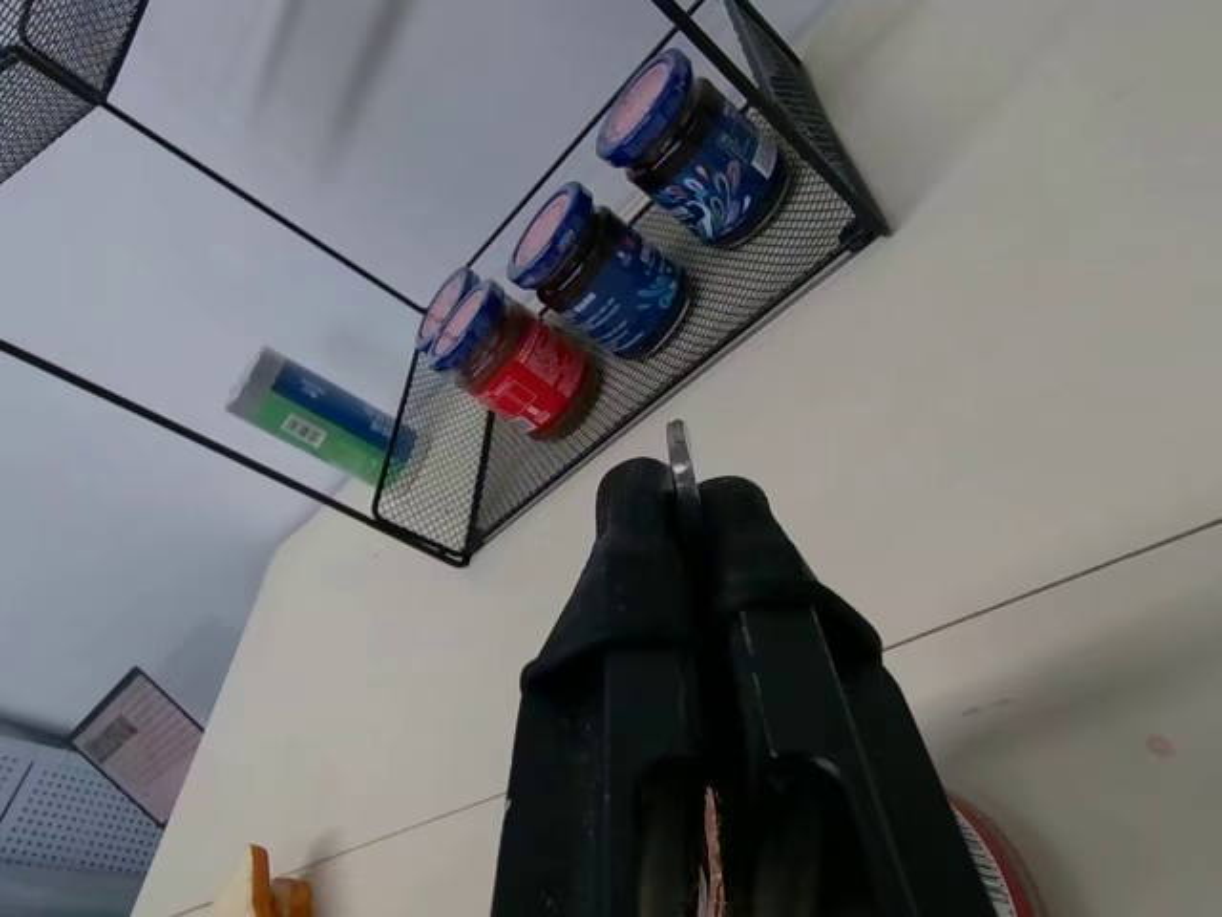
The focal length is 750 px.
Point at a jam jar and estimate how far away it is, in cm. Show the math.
Location: (684, 144)
Edge pixels: (625, 88), (764, 224)
Apparent size = sqrt((764 - 625)^2 + (224 - 88)^2) = 194 px
Real size ≈ 9.4 cm
Depth = focal length * real size / apparent size = 750 * 9.4 / 194 = 36.3 cm
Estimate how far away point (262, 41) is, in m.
0.458
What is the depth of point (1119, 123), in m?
0.231
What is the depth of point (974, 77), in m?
0.298
